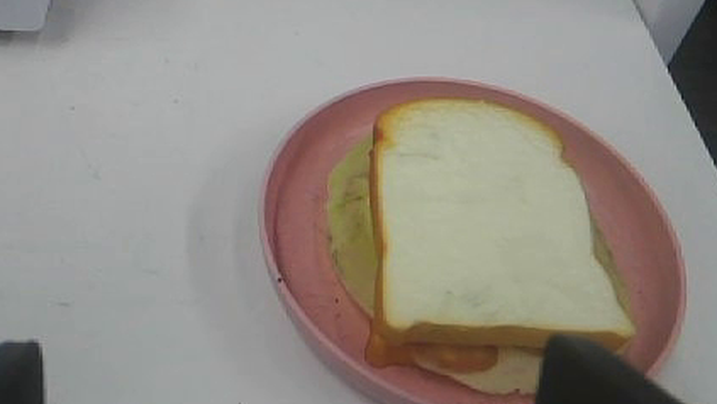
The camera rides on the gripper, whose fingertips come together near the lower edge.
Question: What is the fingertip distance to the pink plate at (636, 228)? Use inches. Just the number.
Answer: 14.4

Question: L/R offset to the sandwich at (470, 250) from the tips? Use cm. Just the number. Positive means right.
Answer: 8.5

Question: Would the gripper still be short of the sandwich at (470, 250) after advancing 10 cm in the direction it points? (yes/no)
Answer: yes

